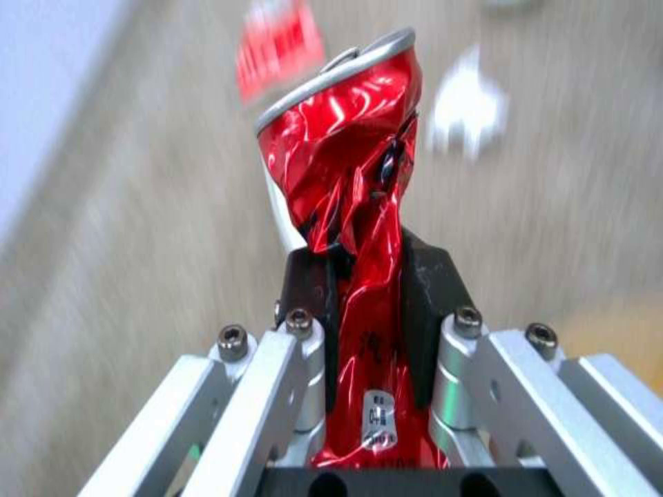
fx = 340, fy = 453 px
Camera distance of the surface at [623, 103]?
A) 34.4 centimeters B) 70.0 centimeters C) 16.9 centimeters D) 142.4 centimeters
A
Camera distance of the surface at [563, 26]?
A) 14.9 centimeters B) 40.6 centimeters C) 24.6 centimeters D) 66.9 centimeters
B
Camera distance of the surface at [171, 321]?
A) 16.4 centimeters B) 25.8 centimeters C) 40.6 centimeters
C
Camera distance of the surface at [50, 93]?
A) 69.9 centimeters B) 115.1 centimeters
A
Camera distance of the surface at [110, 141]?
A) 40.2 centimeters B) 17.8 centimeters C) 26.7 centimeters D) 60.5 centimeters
D
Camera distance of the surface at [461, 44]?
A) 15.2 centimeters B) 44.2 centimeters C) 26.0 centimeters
B
